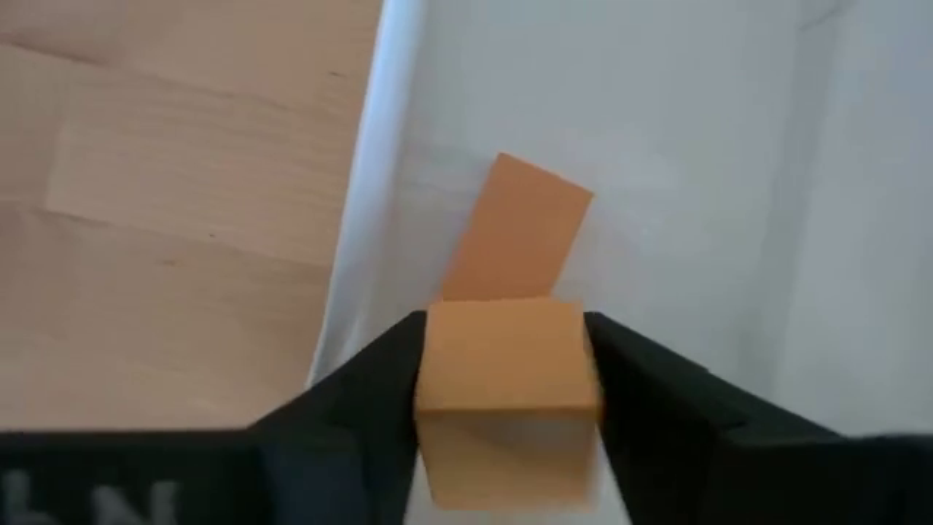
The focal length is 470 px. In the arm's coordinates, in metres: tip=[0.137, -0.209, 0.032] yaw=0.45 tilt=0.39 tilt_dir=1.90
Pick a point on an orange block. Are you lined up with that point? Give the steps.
Orange block: at (509, 382)
Spot straight below the gripper: (509, 341)
Error right in the picture ~ -0.004 m
Error up in the picture ~ -0.002 m
Picture right, in the arm's axes = (cos(yaw), sin(yaw)) = (cos(0.45), sin(0.45)) = (0.900, 0.435)
Picture up, in the arm's axes = (-sin(yaw), cos(yaw)) = (-0.435, 0.900)
Move = error right * picture right + error up * picture up = -0.004 * (0.900, 0.435) + (-0.002) * (-0.435, 0.900) = (-0.003, -0.004) m
Goal = tip + move = (0.137, -0.209) + (-0.003, -0.004) = (0.134, -0.213) m
Length of the move = sqrt((-0.003)**2 + (-0.004)**2) = 0.005 m
Lined up (within 0.02 m)? 0.005 < 0.02, so yes
